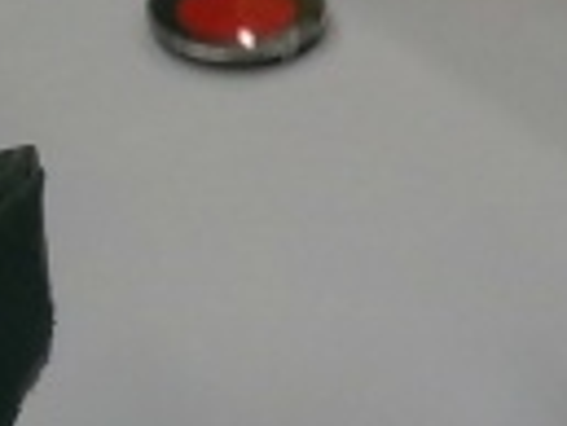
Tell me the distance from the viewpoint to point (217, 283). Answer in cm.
24.1 cm
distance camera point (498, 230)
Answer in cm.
25.3 cm
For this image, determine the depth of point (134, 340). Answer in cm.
22.7 cm
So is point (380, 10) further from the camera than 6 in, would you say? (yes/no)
Yes
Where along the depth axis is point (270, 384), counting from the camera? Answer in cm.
21.7 cm
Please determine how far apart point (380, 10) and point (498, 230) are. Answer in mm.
117 mm
